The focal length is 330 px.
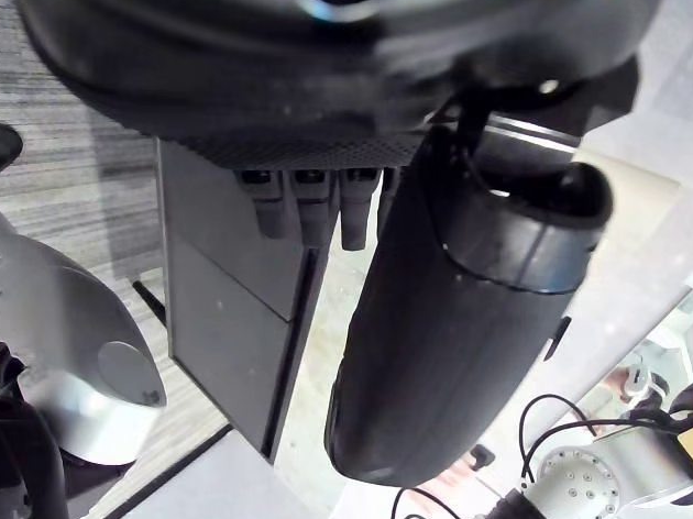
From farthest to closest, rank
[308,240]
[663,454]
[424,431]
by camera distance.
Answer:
[663,454]
[308,240]
[424,431]

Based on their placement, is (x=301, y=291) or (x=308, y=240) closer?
(x=308, y=240)

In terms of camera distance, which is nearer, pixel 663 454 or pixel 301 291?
pixel 663 454

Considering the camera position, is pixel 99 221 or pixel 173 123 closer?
pixel 173 123

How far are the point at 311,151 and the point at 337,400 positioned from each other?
0.207ft

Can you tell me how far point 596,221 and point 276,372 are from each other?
56.7 centimetres

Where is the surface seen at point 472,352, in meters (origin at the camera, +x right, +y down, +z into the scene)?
(0.023, 0.017, 0.059)

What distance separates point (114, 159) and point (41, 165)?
127mm

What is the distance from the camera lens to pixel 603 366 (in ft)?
2.213

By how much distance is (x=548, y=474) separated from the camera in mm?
290

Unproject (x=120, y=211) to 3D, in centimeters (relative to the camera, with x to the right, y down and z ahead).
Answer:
(-52.6, -11.1, 81.3)

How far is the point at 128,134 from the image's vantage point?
29.55 inches

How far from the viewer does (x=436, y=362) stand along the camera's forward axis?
0.203ft

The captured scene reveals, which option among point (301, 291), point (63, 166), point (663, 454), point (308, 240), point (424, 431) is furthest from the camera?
point (63, 166)

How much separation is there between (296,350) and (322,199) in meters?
0.404

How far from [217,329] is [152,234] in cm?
41.5

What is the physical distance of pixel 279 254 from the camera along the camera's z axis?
1.508 feet

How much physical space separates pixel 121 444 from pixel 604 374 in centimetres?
83.4

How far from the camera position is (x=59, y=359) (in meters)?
0.203

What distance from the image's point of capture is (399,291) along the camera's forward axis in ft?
0.197

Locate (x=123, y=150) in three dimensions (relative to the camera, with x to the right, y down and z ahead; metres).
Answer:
(-0.480, -0.236, 0.756)

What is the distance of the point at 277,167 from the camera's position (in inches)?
3.49

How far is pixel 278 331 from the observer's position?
51.8cm
